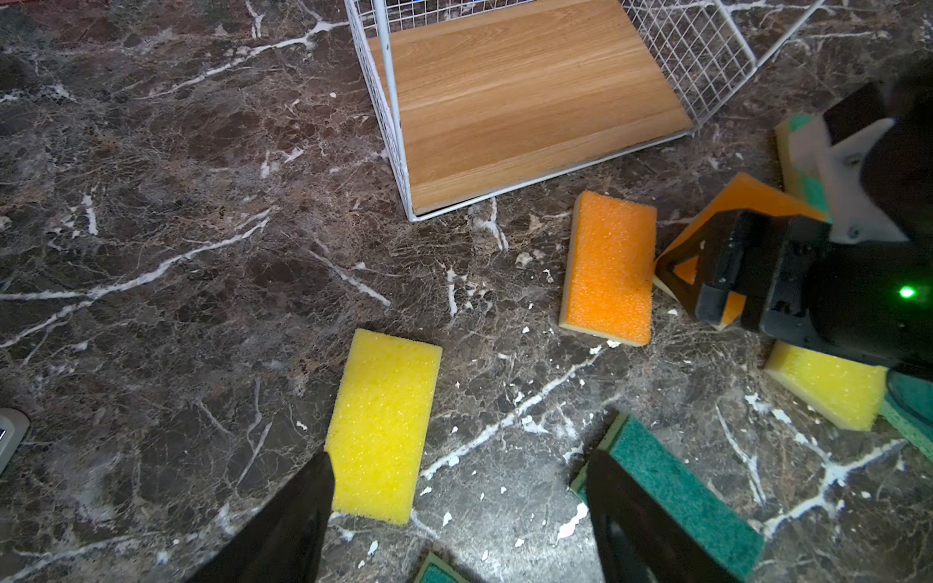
Input: Looking from the bottom of the picture upward, is the yellow rectangular foam sponge located at (384, 429) seen later than the flat orange sponge located at (608, 267)?
Output: No
Input: If you trim the photo inward from its left edge, which gets cut off first, the yellow rectangular foam sponge located at (384, 429) or the flat orange sponge located at (608, 267)?
Output: The yellow rectangular foam sponge
Input: In a mirror-image copy of this picture, where would the yellow rectangular foam sponge located at (384, 429) be relative to the flat orange sponge located at (608, 267): left or right?
Output: Right
